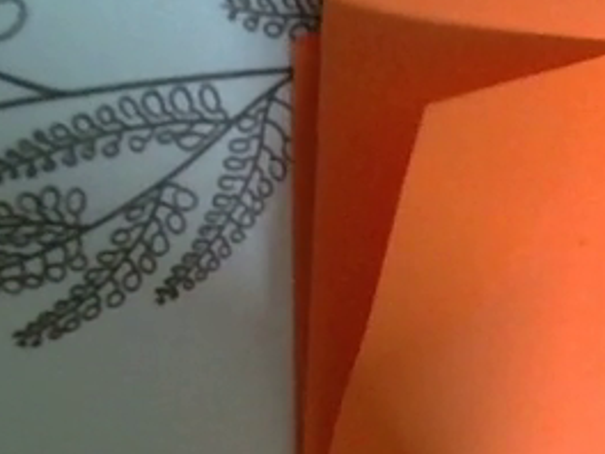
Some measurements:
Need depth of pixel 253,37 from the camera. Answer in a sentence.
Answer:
The camera sees pixel 253,37 at a depth of 64 millimeters.
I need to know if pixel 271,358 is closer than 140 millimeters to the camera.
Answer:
Yes.
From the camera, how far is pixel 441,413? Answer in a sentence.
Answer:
The image puts pixel 441,413 at a depth of 78 millimeters.
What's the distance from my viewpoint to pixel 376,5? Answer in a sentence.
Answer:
Pixel 376,5 has a depth from the camera of 66 millimeters.
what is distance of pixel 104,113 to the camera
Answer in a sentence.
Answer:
The distance between the lens and pixel 104,113 is 61 millimeters.
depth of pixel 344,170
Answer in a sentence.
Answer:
By my estimate, pixel 344,170 is 68 millimeters from the camera.
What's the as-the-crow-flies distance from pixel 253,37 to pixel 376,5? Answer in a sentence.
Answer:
A string stretched from pixel 253,37 to pixel 376,5 would measure 10 millimeters.
